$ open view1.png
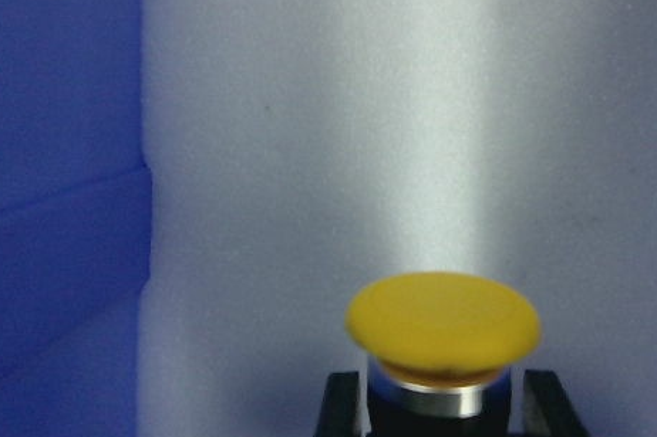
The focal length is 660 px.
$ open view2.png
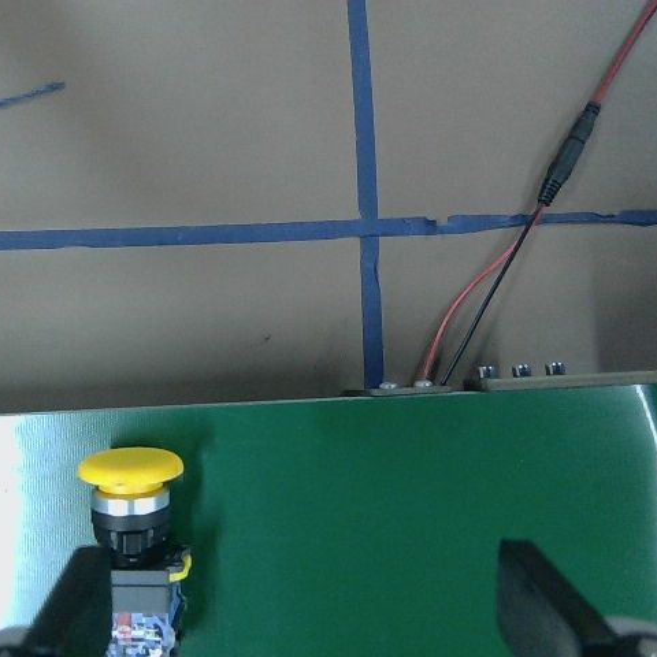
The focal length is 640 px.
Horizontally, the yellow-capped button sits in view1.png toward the right.
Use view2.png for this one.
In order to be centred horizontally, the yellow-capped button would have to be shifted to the right.
